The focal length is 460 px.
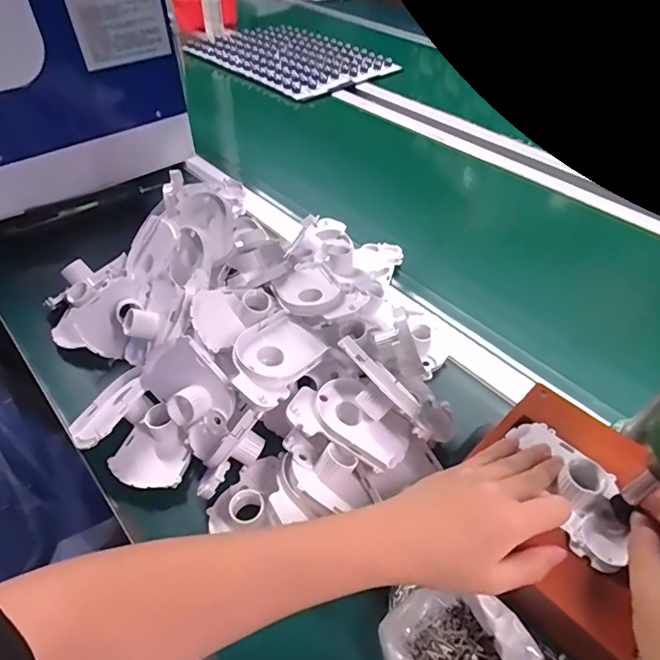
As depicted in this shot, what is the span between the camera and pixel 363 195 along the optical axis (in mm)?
1480

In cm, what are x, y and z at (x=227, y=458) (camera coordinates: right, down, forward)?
(-8.5, 10.6, 37.7)

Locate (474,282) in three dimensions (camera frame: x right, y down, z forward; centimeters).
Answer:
(57.0, -18.7, 179.9)

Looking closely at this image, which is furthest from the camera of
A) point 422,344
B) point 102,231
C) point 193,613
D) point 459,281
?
point 459,281

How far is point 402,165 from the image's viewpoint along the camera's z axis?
1458 millimetres

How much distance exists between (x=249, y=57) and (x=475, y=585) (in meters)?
1.16

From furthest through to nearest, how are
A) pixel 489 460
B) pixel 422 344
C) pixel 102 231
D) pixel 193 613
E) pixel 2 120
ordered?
pixel 102 231 > pixel 2 120 > pixel 422 344 > pixel 489 460 > pixel 193 613

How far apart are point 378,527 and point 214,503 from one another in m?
0.16

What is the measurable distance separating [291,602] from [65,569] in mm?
133

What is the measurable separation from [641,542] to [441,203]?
1.49 metres

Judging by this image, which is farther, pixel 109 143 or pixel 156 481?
pixel 109 143

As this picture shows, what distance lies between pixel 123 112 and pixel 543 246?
1.52 meters

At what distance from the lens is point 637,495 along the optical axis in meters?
0.28

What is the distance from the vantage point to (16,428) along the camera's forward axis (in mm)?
609

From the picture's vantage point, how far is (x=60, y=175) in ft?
1.99

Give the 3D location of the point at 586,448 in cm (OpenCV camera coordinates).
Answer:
(20.1, 9.3, 35.7)

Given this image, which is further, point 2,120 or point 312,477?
point 2,120

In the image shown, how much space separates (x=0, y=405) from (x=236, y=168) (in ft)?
3.83

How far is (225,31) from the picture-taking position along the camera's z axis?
1.21 m

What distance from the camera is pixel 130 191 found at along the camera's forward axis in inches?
27.05

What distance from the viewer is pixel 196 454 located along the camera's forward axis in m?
0.40

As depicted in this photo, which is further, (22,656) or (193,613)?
(193,613)

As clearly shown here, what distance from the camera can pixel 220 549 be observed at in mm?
276
